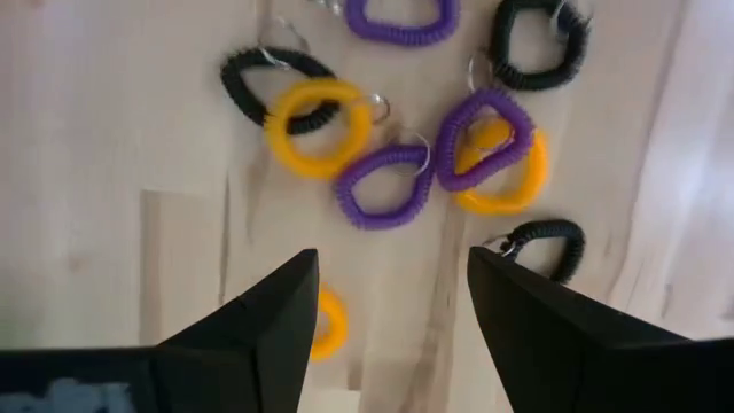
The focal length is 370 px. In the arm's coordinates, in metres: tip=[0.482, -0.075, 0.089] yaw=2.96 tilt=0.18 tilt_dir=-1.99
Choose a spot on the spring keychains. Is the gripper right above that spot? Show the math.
Spring keychains: pixel (384, 182)
Where the gripper would land: (377, 208)
Gap right in the image ≈ 0.004 m
Gap up in the image ≈ 0.014 m
Image right, in the arm's axes = (cos(yaw), sin(yaw)) = (cos(2.96), sin(2.96)) = (-0.984, 0.181)
Image up, in the arm's axes = (-sin(yaw), cos(yaw)) = (-0.181, -0.984)
Move = gap right · image right + gap up · image up = 0.004 · (-0.984, 0.181) + 0.014 · (-0.181, -0.984) = (-0.006, -0.013) m
Goal = tip + move = (0.482, -0.075) + (-0.006, -0.013) = (0.476, -0.088) m
Distance to move = √((-0.006)² + (-0.013)²) = 0.014 m
Lined up (within 0.02 m)? 0.014 < 0.02, so yes
